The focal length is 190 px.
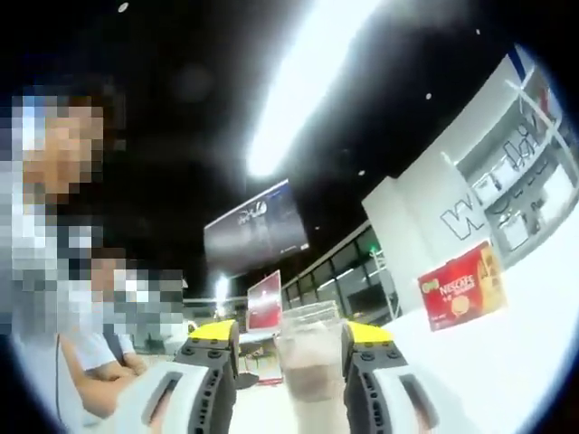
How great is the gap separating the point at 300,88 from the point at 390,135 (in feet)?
4.53

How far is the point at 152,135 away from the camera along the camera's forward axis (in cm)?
146.4

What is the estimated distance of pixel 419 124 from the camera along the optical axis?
182.5 centimetres

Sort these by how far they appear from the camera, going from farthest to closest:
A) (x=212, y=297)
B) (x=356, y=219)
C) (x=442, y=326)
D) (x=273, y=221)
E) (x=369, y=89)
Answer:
1. (x=212, y=297)
2. (x=356, y=219)
3. (x=369, y=89)
4. (x=273, y=221)
5. (x=442, y=326)

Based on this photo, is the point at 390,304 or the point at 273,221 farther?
the point at 390,304

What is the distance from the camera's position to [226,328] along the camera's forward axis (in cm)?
8.8

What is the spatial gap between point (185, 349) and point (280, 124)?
1.96 meters

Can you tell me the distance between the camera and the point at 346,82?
4.669 feet

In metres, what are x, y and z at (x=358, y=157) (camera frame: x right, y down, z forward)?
(0.933, -1.030, 2.341)

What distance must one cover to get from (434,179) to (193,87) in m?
3.16

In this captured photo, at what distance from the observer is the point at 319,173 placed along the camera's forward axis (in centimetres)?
250.8

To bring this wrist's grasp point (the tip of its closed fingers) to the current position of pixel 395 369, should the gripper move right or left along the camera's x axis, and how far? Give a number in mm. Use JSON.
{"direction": "right", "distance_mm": 31}

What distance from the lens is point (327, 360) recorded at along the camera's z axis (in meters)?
0.13

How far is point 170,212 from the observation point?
248.4 centimetres

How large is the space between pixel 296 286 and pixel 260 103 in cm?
525.0

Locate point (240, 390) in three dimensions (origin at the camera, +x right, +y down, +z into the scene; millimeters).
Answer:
(-120, 380, 337)

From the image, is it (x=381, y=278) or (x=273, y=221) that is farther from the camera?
(x=381, y=278)

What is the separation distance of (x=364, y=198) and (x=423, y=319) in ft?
9.31

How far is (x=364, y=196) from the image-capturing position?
10.106ft

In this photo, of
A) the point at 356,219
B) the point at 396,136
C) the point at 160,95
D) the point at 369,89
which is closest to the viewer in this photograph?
the point at 160,95

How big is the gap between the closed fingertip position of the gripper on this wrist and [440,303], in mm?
474

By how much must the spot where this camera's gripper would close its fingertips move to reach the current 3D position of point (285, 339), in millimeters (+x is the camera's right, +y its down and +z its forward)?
(-15, 41, 28)

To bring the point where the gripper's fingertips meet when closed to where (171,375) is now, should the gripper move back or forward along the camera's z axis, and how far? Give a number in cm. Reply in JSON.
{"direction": "back", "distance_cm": 8.4}

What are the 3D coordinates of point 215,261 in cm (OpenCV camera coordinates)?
(-39.3, 15.0, 95.7)

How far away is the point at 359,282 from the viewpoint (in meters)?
3.98

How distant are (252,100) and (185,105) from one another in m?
0.67

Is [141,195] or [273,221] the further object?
[141,195]
